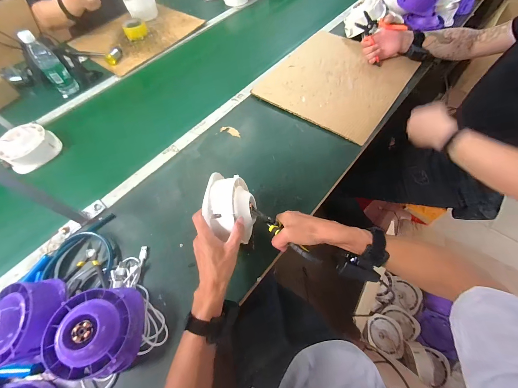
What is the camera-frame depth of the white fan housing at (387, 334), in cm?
88.1
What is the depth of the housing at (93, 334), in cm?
40.0
